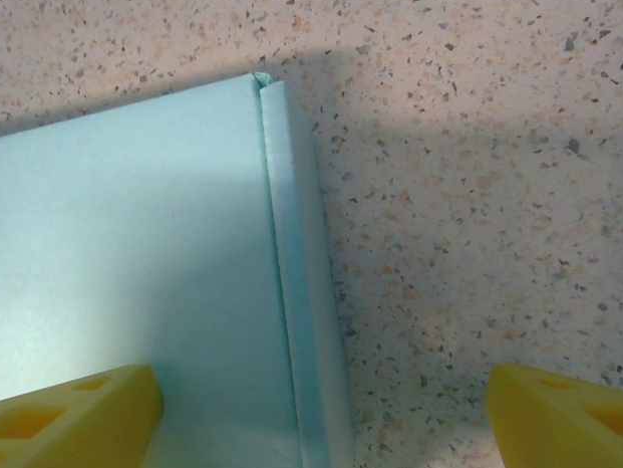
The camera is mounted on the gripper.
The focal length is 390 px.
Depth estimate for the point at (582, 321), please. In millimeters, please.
around 111 mm
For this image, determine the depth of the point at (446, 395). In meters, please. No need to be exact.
around 0.12 m
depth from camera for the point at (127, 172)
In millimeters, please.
around 96 mm
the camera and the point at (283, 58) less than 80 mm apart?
no
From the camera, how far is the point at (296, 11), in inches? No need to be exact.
around 5 in
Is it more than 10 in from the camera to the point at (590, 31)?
no
